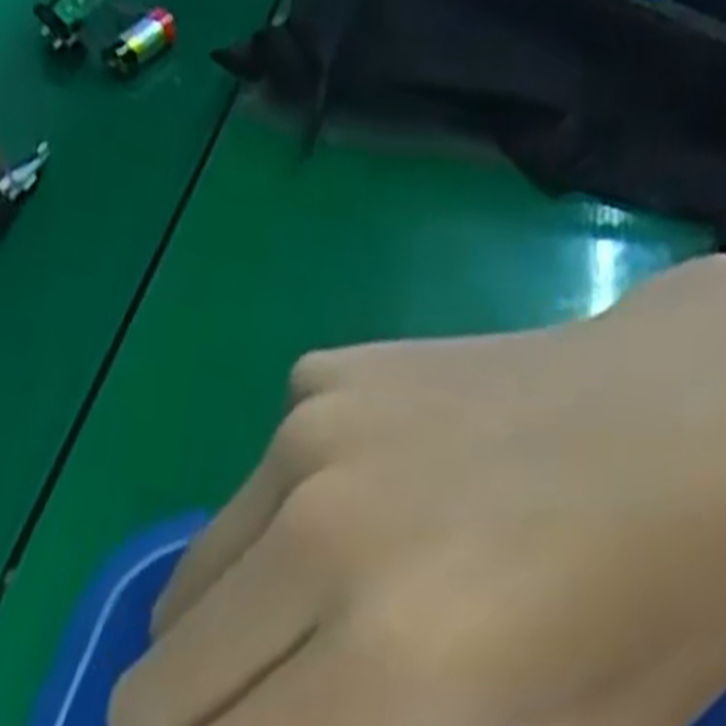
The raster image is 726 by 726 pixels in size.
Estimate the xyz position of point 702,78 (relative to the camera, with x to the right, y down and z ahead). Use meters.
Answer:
(0.130, -0.109, 0.428)

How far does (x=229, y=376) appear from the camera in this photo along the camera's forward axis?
1.645 ft

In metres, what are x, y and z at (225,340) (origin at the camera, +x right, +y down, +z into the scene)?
(-0.061, -0.010, 0.492)

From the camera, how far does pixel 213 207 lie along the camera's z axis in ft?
1.494

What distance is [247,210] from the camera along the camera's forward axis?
45.7 cm

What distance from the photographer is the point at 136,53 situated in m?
0.506

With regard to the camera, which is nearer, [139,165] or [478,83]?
[478,83]

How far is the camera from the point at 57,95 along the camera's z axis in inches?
20.34

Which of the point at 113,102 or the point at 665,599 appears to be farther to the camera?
the point at 113,102

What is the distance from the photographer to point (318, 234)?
1.523 ft

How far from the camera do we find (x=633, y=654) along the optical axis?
6.73 inches

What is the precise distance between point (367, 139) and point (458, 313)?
8.5 centimetres

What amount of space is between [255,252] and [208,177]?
38 millimetres

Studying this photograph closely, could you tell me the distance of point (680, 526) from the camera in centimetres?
17.1

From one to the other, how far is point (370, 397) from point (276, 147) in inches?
11.99

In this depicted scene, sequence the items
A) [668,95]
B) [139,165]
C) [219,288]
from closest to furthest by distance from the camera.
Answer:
[668,95] < [219,288] < [139,165]

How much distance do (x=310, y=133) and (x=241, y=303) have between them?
0.079 meters

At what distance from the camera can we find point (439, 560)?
162 mm

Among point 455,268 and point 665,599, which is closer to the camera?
point 665,599

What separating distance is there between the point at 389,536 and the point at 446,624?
1.6cm

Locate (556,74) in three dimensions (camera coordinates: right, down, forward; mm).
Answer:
(77, -115, 442)

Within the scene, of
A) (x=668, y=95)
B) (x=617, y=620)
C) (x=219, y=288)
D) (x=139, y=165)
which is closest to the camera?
(x=617, y=620)

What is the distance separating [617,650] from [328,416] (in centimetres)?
5.7
